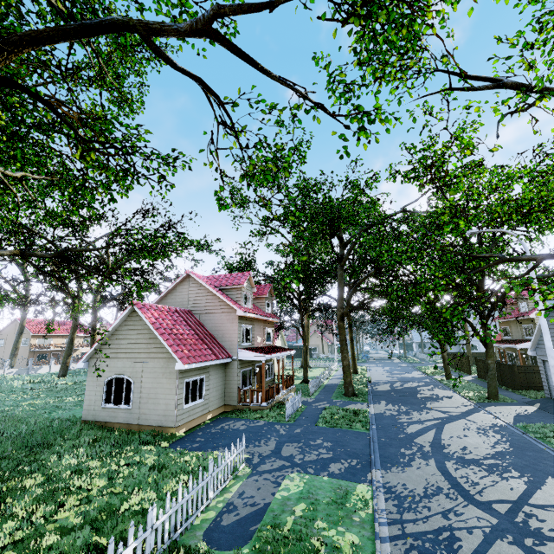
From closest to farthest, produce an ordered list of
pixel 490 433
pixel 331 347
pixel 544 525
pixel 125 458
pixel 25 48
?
pixel 25 48 → pixel 544 525 → pixel 125 458 → pixel 490 433 → pixel 331 347

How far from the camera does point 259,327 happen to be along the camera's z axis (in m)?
22.7

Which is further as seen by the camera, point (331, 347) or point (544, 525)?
point (331, 347)

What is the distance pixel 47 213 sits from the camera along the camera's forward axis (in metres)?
15.2

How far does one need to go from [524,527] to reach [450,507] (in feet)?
5.10

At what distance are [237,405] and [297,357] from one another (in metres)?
49.6

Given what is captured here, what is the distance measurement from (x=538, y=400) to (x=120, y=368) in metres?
26.3

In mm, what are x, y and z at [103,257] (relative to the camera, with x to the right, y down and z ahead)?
(-21009, -2358, 33531)

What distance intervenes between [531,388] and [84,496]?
29.8m

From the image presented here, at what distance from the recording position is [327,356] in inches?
2657

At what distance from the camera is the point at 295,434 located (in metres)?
13.5

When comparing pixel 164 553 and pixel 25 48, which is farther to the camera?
pixel 164 553

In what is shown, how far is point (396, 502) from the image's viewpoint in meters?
8.00

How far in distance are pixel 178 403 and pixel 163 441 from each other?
2001 mm

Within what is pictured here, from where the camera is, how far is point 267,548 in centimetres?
626

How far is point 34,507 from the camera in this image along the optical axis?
735 centimetres

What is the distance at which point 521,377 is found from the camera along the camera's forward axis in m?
22.6

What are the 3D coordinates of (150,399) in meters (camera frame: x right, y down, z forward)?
(-6.46, 6.24, 14.11)

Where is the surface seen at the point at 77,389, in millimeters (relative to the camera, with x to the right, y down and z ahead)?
(-19775, 11110, 27453)

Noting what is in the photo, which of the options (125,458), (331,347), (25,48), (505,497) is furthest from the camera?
(331,347)

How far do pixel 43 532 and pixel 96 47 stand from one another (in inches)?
633

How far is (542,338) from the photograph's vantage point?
18.7 metres

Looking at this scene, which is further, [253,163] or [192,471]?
[192,471]
